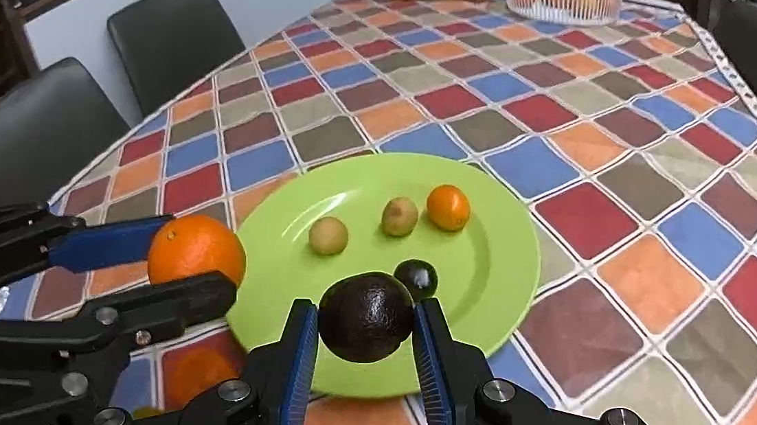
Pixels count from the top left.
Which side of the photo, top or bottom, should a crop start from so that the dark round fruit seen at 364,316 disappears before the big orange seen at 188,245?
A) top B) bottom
B) bottom
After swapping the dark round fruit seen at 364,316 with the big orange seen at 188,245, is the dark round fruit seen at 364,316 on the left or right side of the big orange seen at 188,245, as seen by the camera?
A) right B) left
B) left
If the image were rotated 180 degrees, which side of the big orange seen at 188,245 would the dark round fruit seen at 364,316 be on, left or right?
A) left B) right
A) left
